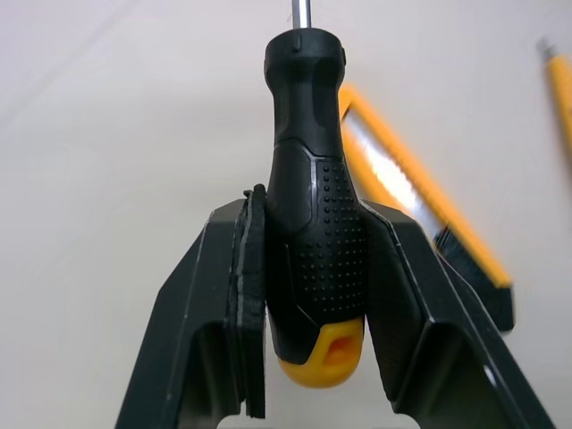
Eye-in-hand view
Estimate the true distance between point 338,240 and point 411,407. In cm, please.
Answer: Taking depth into account, point 338,240 and point 411,407 are 3.4 centimeters apart.
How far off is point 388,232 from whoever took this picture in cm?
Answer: The range from the camera to point 388,232 is 7.0 centimeters.
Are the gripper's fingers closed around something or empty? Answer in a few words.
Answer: Closed around a handle
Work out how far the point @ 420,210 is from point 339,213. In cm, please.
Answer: The distance separating the point @ 420,210 and point 339,213 is roughly 10.8 centimeters.
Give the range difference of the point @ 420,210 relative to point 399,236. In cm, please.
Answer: The extra depth of the point @ 420,210 over point 399,236 is 10.3 centimeters.
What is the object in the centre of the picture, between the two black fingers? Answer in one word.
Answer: Screwdriver
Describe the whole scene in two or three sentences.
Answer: A black gripper holds a screwdriver with a black and yellow handle above a plain, pale surface. Behind it lies an orange-yellow and black object with a pale middle section. Part of another thin yellow object is blurred at the right edge.
